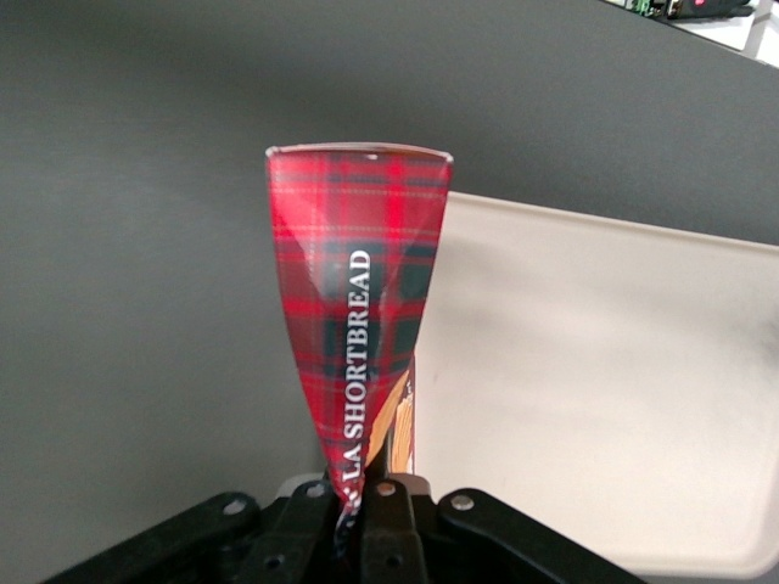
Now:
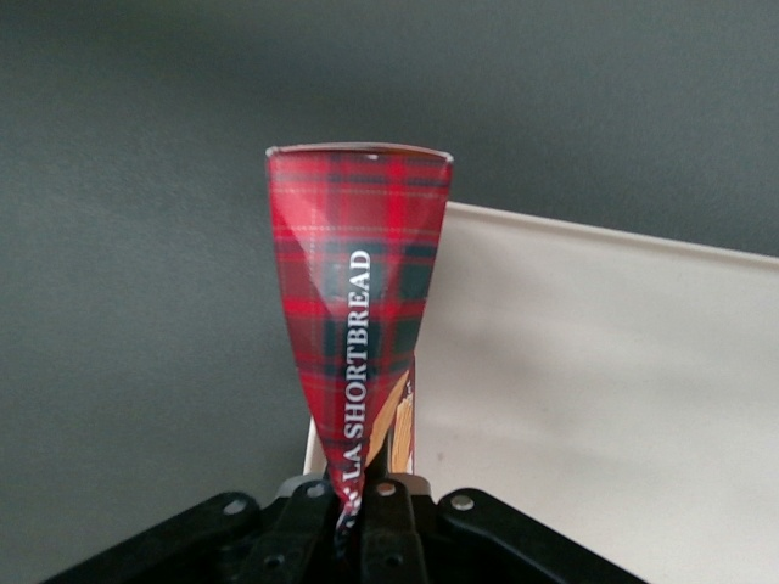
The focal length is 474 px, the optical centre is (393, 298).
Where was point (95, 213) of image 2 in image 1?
[179, 198]
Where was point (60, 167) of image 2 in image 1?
[151, 163]
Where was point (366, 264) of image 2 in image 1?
moved
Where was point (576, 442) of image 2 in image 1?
[532, 363]
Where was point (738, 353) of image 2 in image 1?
[648, 298]
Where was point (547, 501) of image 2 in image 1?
[511, 406]
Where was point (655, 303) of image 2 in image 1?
[590, 262]
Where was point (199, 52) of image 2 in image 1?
[254, 75]
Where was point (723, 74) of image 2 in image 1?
[641, 93]
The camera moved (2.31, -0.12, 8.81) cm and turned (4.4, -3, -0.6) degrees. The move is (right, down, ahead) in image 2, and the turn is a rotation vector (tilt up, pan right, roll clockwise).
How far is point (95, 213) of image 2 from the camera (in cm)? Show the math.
In image 1: (179, 198)
Lens distortion: small
Corrected for the turn = (179, 198) rotated by (-4.4, 3, 0.6) degrees = (212, 235)
Shift in x = 212 - 95 = 117 px
Pixels from centre = 212 - 393 = -181 px
Depth = (focal length × move right - pixels from centre × move ahead) / shift = (474 × 2.31 - (-181) × 8.81) / 117 = (1094.94 - (-1594.61)) / 117 = 2689.55 / 117 = 23.0 cm
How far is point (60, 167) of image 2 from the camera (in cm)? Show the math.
In image 1: (151, 163)
Lens distortion: small
Corrected for the turn = (151, 163) rotated by (-4.4, 3, 0.6) degrees = (187, 202)
Shift in x = 187 - 60 = 127 px
Pixels from centre = 187 - 393 = -206 px
Depth = (focal length × move right - pixels from centre × move ahead) / shift = (474 × 2.31 - (-206) × 8.81) / 127 = (1094.94 - (-1814.86)) / 127 = 2909.8 / 127 = 22.9 cm
